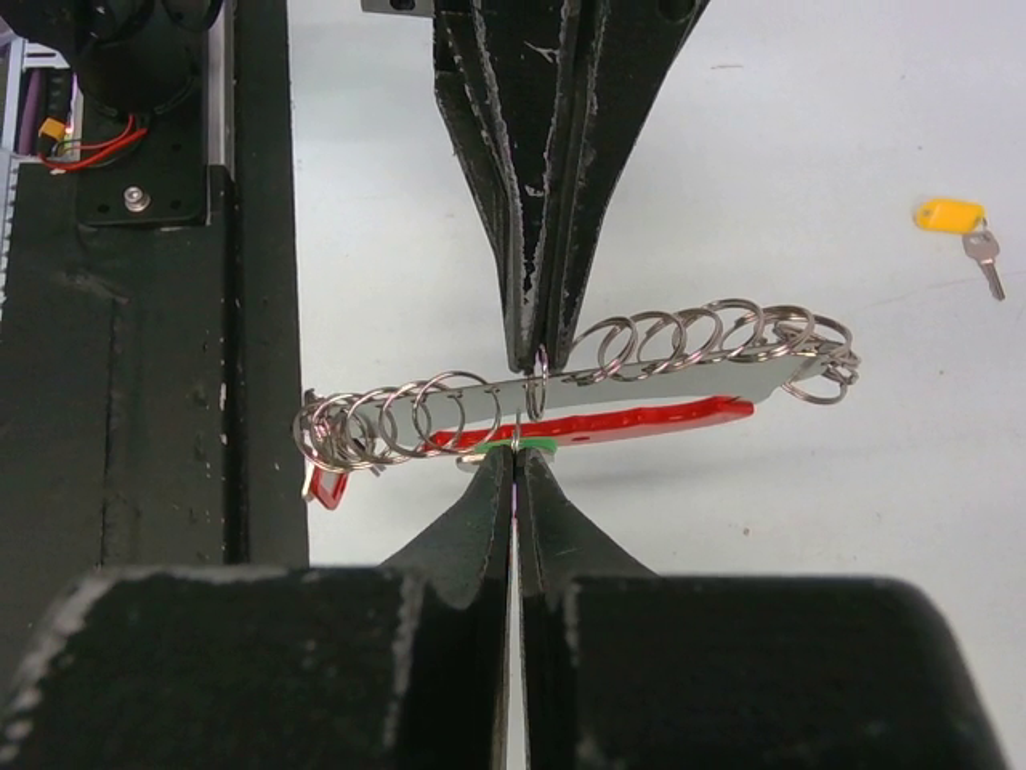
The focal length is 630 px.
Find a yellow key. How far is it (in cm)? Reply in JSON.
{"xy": [941, 215], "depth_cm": 43.7}
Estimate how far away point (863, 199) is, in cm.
44.6
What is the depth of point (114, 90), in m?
0.359
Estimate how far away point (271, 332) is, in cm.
37.3
